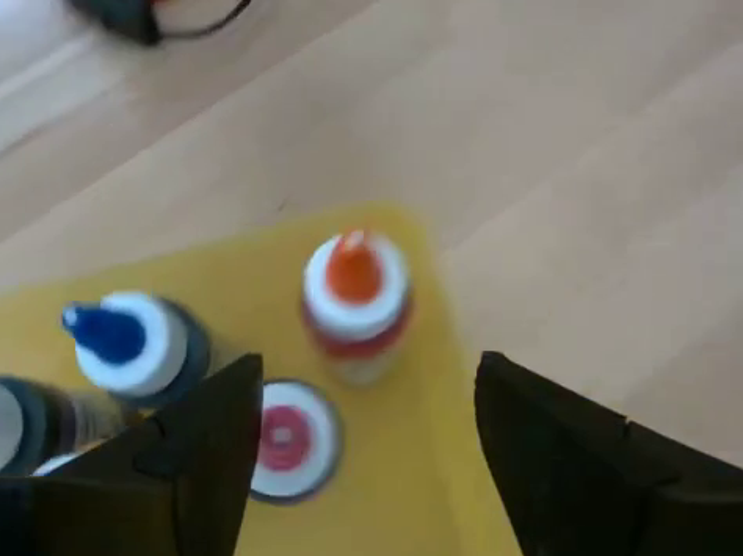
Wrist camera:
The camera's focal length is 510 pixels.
**From the end effector's own viewpoint, up or down to point at the yellow tray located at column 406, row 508?
A: down
B: up**
A

**Tell me the along-axis distance from the gripper's tips to the yellow tray.
A: 5.6in
B: 1.2in
C: 2.6in
D: 0.6in**
C

**What left-right shift would put the TCP in line with the yellow tray?
A: 1.2in left
B: 1.2in right**
B

